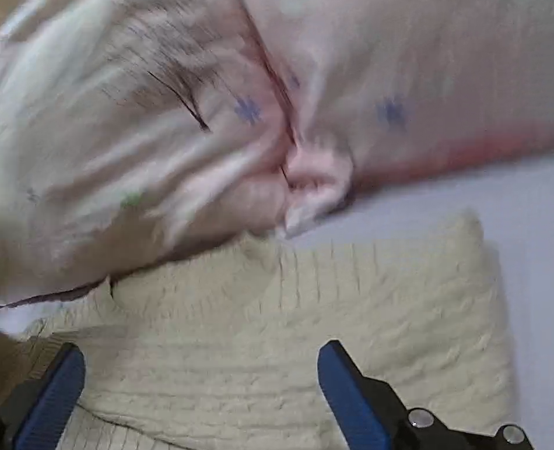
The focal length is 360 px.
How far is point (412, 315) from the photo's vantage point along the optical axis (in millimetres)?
193

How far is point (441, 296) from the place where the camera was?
0.193 metres

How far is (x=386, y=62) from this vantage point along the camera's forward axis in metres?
0.218

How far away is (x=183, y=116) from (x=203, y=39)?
0.208 ft

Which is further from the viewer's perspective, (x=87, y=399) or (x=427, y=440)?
(x=87, y=399)

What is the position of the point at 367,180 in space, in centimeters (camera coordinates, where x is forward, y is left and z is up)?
(28.1, -7.3, 3.6)

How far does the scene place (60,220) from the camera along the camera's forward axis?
27.9 centimetres

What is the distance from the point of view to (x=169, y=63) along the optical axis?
24.0 centimetres

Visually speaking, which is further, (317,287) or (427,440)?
(317,287)

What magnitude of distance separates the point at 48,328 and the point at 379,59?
41.5 centimetres

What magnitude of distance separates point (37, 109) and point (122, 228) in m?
0.129

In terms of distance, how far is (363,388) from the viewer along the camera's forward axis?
0.288 feet

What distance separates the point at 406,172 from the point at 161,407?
24.8cm

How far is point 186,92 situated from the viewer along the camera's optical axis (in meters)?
0.252

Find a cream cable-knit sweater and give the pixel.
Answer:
(262, 371)

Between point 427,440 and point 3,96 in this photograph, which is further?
point 3,96

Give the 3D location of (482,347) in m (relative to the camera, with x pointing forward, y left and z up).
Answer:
(0.160, -0.113, -0.059)

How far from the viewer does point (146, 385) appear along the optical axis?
22.8 centimetres
